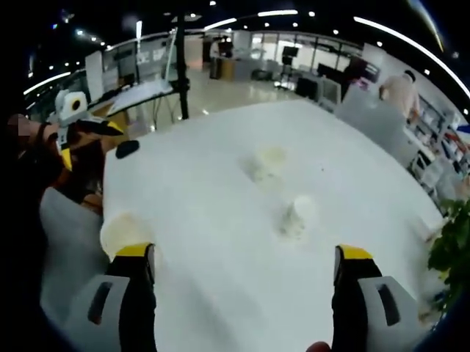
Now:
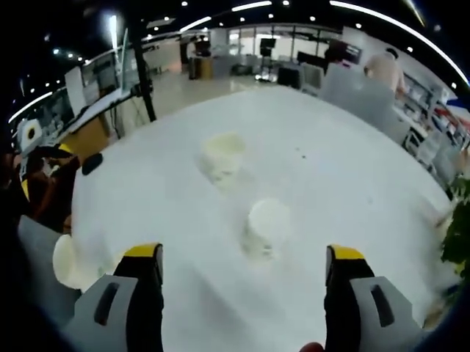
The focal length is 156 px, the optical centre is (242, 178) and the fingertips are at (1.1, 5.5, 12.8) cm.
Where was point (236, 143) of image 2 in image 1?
[280, 154]
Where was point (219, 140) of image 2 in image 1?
[268, 149]
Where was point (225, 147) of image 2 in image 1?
[272, 156]
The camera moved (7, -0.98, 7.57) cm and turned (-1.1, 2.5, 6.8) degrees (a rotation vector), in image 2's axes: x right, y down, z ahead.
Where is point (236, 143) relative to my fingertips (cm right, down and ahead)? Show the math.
Same point in image 1: (280, 154)
Lens distortion: small
Without the rotation = (280, 154) rotated by (1.1, -2.5, -6.8) degrees = (270, 147)
Disparity in x = 270 − 236 = 34 px
Pixels from centre = 270 − 242 = 28 px
Depth = (focal length × move right − pixels from centre × move ahead) / disparity = (156 × 7 − 28 × 7.57) / 34 = (1092 − 211.96) / 34 = 880.04 / 34 = 25.9 cm
Right of the camera = (x − centre x) × depth / focal length = (236 − 242) × 25.9 / 156 = -1.0 cm
Down from the camera = (y − centre y) × depth / focal length = (143 − 178) × 25.9 / 156 = -5.8 cm
Offset = (right, down, depth) − fingertips = (-1.0, -5.8, 25.9) − (1.1, 5.5, 12.8) = (-2.1, -11.3, 13.1) cm
Between the fingers? no
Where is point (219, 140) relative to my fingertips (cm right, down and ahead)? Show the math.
Same point in image 1: (268, 149)
Lens distortion: small
Without the rotation = (268, 149) rotated by (1.1, -2.5, -6.8) degrees = (257, 144)
Disparity in x = 257 − 219 = 38 px
Pixels from centre = 257 − 242 = 15 px
Depth = (focal length × move right − pixels from centre × move ahead) / disparity = (156 × 7 − 15 × 7.57) / 38 = (1092 − 113.55) / 38 = 978.45 / 38 = 25.7 cm
Right of the camera ≈ -3.9 cm
Down from the camera ≈ -6.5 cm
Offset = (right, down, depth) − fingertips = (-3.9, -6.5, 25.7) − (1.1, 5.5, 12.8) = (-5.0, -12.0, 12.9) cm
Between the fingers? no
